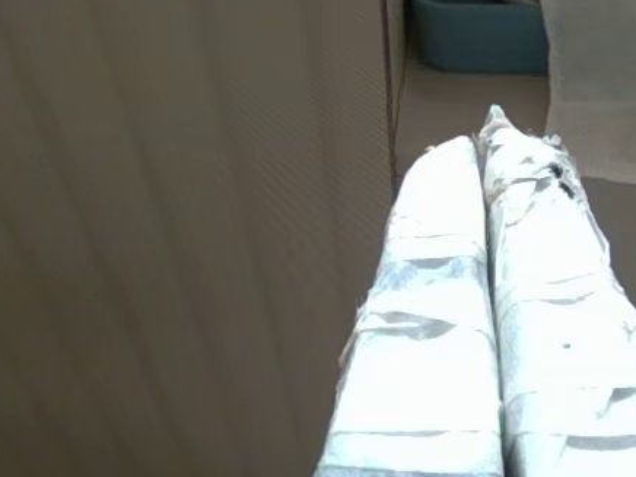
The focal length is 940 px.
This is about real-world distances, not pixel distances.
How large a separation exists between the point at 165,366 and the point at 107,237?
4.83 inches

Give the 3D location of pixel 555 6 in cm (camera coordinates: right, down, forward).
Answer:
(11.5, -11.2, 44.3)

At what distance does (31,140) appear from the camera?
46.7 cm

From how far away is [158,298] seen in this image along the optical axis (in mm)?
552

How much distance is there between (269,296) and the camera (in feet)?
1.75

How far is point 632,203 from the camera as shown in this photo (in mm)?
454

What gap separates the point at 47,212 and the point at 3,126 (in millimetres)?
60

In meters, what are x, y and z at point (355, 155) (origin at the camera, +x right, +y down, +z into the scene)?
(0.019, -0.039, 0.439)

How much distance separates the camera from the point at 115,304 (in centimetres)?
56.1

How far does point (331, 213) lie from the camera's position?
473 millimetres

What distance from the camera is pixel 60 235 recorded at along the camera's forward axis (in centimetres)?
52.1

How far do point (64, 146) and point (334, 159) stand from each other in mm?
132

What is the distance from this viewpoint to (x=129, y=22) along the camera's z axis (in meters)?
0.40

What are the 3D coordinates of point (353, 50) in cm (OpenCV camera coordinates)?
(1.6, -7.9, 39.3)

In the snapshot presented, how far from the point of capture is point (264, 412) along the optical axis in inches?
24.79
